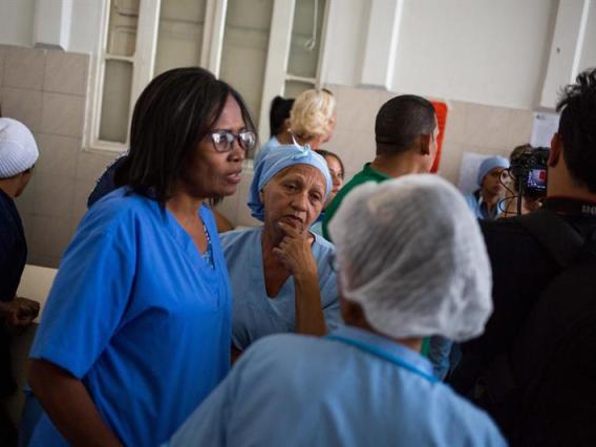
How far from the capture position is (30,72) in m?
4.57

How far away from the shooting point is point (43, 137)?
4.63 m

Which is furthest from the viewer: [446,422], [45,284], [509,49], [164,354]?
[509,49]

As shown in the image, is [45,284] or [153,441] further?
[45,284]

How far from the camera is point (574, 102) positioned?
1.20 metres

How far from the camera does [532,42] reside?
4409 millimetres

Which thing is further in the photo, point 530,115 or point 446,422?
point 530,115

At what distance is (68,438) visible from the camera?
1.14 meters

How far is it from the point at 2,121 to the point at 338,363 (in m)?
1.97

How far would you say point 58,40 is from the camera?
14.7 ft

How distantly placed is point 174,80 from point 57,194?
149 inches

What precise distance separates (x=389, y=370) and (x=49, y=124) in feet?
14.6

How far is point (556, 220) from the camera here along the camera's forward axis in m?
1.18

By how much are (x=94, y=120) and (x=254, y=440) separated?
170 inches

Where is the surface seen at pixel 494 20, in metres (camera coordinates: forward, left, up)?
(4.40, -1.44, 1.49)

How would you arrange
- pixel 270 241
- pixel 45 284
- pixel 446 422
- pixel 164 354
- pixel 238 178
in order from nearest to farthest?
1. pixel 446 422
2. pixel 164 354
3. pixel 238 178
4. pixel 270 241
5. pixel 45 284

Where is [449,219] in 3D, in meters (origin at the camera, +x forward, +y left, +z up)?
(0.78, -0.20, 0.00)

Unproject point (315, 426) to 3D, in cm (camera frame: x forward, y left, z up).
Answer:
(78, -2, -26)

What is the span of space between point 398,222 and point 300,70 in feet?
13.1

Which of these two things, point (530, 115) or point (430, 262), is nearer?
point (430, 262)

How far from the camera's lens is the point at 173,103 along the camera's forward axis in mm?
1265

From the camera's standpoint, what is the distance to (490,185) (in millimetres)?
4210

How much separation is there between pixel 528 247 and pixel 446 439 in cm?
53
